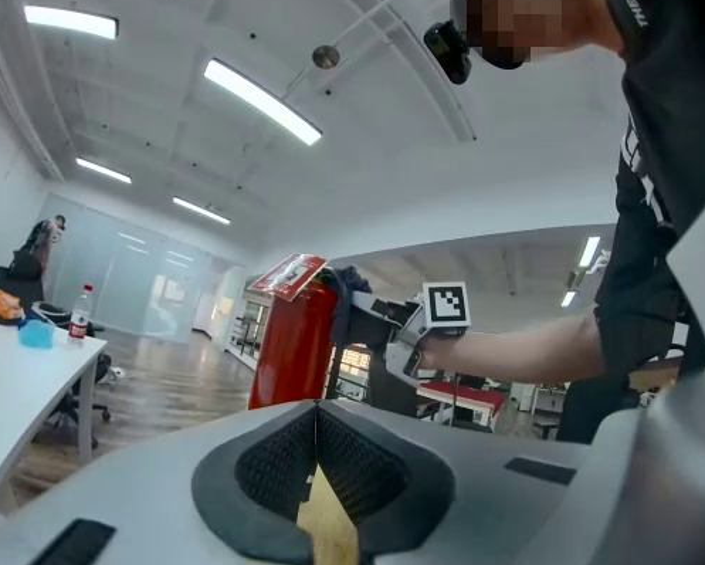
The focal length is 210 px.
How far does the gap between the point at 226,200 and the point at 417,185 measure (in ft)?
14.092

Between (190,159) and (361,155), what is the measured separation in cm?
337.4

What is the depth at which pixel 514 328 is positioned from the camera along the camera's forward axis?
5.590 metres

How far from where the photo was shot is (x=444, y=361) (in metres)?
0.301

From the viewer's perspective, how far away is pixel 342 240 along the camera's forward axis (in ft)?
10.376

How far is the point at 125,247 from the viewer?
122.64 inches

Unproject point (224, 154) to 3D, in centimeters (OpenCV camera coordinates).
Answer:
(-224.5, -243.0, 320.6)

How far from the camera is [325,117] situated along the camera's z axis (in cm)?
247.2

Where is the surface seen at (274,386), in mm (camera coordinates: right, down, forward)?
(-121, 168, 305)

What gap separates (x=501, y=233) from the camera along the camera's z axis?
1797mm

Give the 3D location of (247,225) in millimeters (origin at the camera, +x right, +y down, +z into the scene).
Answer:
(-2832, -1629, 5358)

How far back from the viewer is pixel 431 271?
591.7cm

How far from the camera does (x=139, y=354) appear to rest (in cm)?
228.3

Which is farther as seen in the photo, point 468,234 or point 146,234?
point 146,234

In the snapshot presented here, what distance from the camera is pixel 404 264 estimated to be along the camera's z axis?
5.676 metres

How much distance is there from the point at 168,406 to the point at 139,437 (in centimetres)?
63.7

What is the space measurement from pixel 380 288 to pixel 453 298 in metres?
6.359

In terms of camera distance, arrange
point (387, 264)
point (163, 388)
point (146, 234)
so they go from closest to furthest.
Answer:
point (163, 388), point (146, 234), point (387, 264)

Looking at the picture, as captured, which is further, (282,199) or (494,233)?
(282,199)

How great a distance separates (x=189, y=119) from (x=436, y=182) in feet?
12.434

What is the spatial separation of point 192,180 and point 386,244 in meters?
4.267

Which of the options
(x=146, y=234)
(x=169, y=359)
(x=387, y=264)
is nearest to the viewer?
(x=169, y=359)

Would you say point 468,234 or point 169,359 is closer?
point 468,234
